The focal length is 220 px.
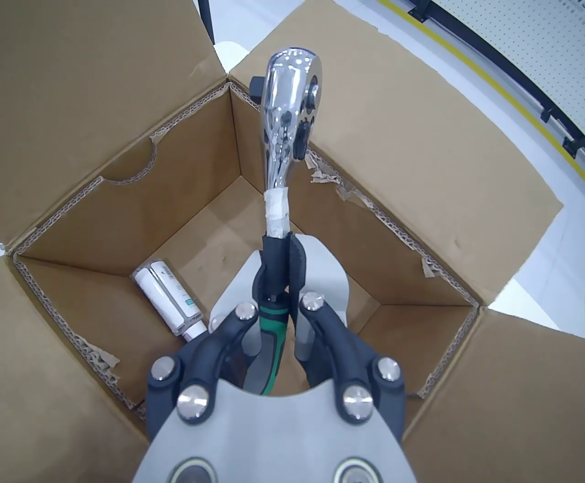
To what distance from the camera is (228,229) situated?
1.035 feet

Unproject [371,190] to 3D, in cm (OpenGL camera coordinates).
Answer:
(6.8, 3.9, -17.4)

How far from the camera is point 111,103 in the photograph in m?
0.145

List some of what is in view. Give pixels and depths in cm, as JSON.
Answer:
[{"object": "chrome ratchet wrench", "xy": [285, 137], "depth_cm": 10.2}, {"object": "cardboard box", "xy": [411, 151], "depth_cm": 17.3}, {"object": "white tube", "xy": [167, 297], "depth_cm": 25.4}]

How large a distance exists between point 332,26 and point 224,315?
0.818 feet

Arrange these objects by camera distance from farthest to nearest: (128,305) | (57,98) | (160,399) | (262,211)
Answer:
(262,211) > (128,305) > (57,98) > (160,399)

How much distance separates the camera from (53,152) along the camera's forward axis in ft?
0.449

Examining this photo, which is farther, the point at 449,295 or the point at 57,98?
the point at 449,295

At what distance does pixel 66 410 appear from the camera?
0.403 feet

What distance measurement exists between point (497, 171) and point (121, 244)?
35.9cm

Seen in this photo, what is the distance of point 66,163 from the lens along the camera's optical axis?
0.473 ft

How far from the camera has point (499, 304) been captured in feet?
1.130

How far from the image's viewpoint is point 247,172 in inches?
12.20

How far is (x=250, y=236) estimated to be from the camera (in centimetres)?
31.7

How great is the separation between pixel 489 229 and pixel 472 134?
80mm

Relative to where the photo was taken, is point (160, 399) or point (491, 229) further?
point (491, 229)

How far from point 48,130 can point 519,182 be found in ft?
1.150

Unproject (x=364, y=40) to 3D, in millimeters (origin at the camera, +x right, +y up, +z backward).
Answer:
(70, 177, -181)
